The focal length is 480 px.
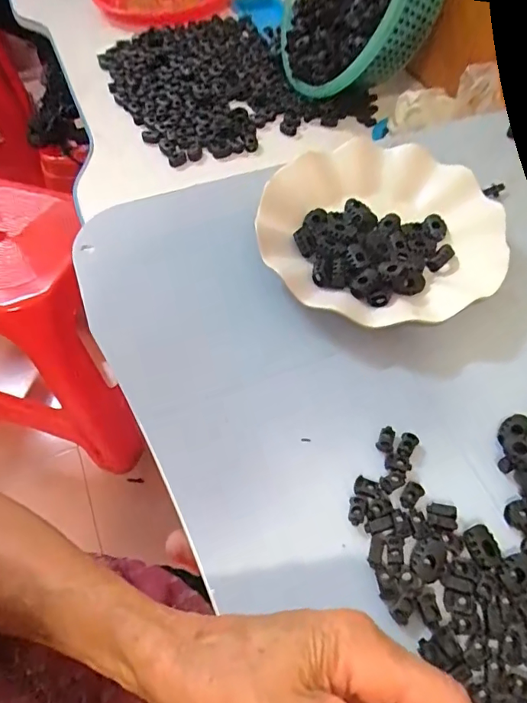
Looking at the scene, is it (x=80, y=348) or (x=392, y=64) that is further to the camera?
(x=80, y=348)

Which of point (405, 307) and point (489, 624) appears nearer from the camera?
point (489, 624)

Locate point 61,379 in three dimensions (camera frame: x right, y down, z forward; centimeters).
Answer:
(-36.3, 5.0, 86.0)

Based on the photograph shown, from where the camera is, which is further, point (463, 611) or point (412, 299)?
point (412, 299)

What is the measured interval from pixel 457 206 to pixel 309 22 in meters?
0.377

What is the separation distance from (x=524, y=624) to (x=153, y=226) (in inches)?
14.32

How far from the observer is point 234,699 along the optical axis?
175 mm

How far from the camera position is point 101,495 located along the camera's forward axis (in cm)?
106.4

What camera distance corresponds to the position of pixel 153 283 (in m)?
0.460

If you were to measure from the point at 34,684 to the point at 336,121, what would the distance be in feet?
2.013

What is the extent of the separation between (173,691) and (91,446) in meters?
0.871

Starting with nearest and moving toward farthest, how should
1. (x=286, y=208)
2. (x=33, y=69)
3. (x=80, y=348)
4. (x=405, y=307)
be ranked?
(x=405, y=307)
(x=286, y=208)
(x=80, y=348)
(x=33, y=69)

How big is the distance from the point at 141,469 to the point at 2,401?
307 millimetres

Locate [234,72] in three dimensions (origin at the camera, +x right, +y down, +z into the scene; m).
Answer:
(-0.038, -0.363, 0.622)

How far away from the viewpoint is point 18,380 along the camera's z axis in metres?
1.447

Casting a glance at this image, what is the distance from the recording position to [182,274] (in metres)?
0.462

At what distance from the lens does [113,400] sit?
92.2 cm

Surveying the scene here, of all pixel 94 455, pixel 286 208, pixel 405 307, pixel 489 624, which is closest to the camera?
pixel 489 624

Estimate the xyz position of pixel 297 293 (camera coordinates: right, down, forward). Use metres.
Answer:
(0.023, -0.039, 0.327)

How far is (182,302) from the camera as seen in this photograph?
495 millimetres

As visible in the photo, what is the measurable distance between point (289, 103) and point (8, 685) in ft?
2.032

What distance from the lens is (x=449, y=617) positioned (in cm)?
24.0

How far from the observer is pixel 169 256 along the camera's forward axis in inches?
17.19
